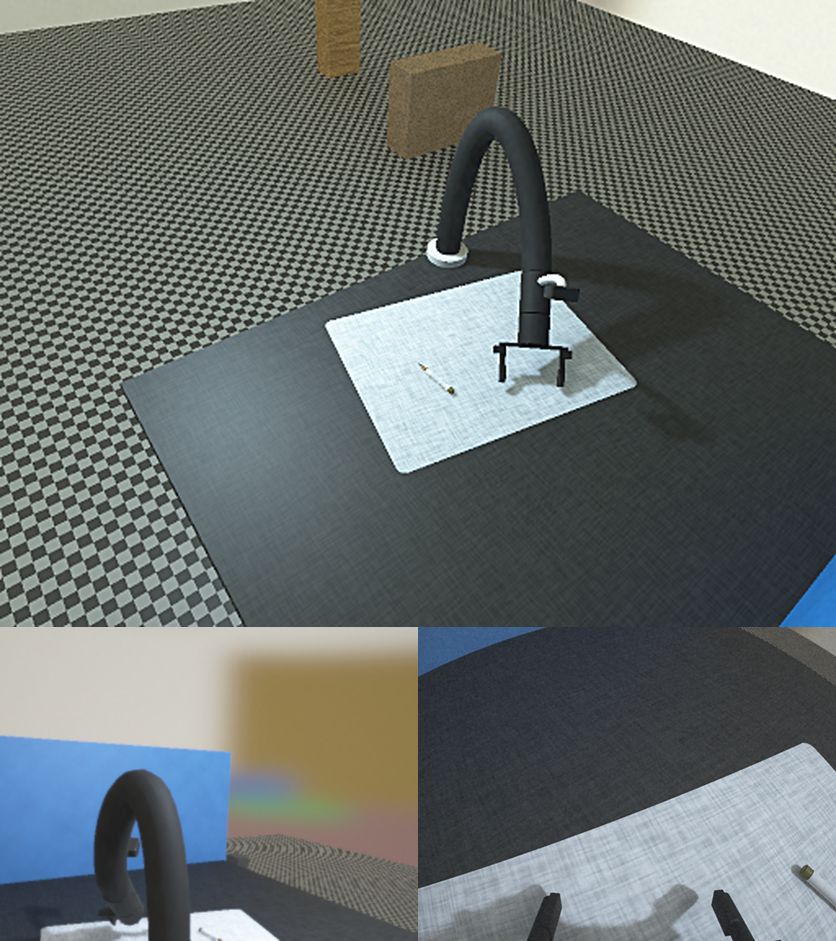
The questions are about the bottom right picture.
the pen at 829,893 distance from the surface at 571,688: 349 mm
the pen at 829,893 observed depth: 165 mm
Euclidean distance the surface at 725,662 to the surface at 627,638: 176 mm
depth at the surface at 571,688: 316 mm
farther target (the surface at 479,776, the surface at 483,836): the surface at 479,776
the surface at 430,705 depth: 293 mm
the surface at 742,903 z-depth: 172 mm
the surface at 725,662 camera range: 399 mm
